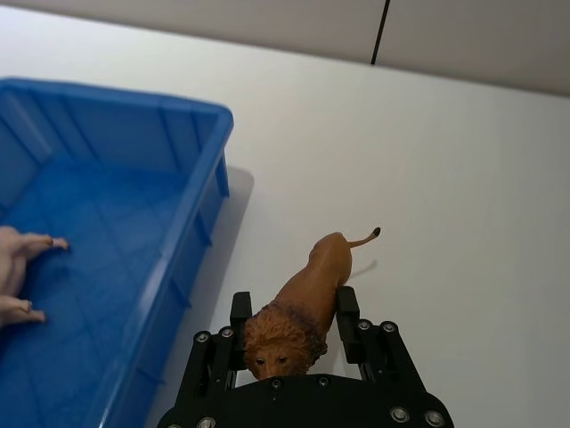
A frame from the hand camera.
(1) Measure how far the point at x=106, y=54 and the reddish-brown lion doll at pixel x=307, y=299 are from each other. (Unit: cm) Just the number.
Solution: 39
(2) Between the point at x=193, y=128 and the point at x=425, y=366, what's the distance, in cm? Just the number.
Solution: 22
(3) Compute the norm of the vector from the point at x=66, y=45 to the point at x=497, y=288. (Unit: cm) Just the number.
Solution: 51
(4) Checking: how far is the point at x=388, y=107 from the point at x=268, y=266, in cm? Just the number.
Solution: 22
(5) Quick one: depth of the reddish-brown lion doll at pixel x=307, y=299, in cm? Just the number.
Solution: 16
